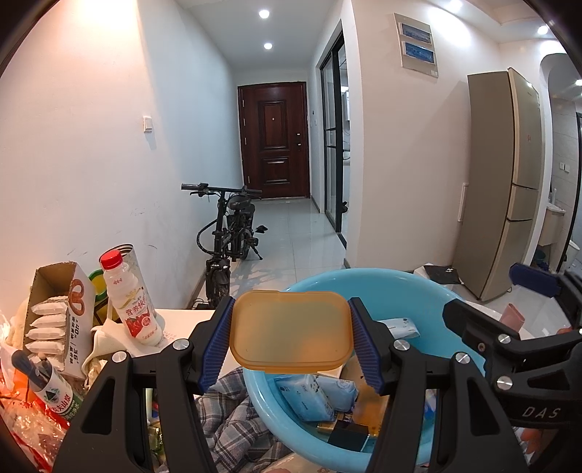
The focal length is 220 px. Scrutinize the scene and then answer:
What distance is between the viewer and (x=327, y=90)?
2.259 meters

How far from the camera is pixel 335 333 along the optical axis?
94 mm

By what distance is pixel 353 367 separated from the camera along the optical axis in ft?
0.884

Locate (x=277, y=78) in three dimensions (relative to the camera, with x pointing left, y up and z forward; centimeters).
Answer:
(20.7, 277.4, 302.6)

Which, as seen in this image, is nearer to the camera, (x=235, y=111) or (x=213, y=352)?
(x=213, y=352)

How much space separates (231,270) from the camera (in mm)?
1935

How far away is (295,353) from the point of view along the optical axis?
89 mm

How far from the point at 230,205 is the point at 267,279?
670 millimetres

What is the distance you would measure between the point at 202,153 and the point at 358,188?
4.572 ft

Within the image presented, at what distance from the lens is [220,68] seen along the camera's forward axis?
6.810ft

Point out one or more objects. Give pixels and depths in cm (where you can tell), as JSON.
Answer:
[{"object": "plaid cloth", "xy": [232, 411], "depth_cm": 21.1}, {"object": "water bottle", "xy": [54, 389]}, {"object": "fridge", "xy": [509, 182]}, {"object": "blue basin", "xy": [363, 280], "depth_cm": 33.9}, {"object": "bicycle", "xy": [229, 233]}, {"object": "red-capped milk bottle", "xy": [131, 298], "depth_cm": 28.8}]

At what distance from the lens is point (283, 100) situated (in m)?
3.232

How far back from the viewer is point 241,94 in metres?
3.149

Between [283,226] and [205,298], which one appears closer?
[205,298]

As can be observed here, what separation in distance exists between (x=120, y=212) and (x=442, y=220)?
6.802ft

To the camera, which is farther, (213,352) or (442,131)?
(442,131)

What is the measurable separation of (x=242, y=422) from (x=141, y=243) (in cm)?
104.3

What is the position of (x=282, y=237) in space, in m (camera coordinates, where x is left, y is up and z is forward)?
(0.082, 0.060, 2.550)
